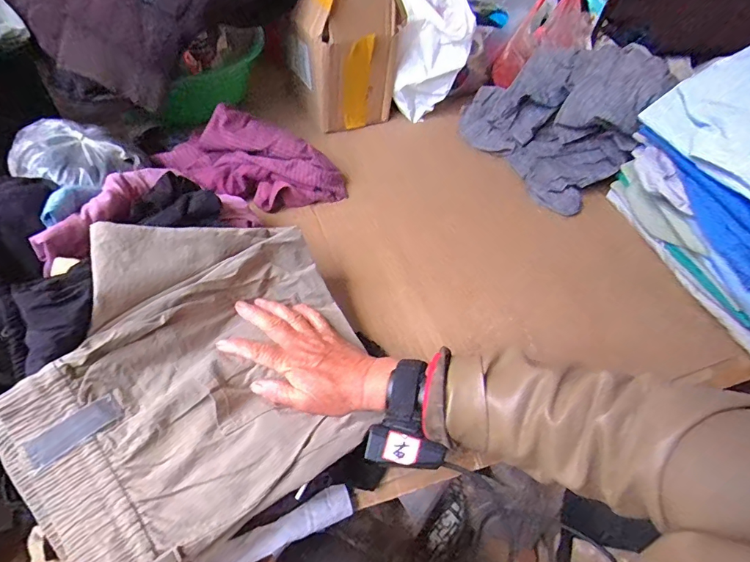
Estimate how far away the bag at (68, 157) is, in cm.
57.1
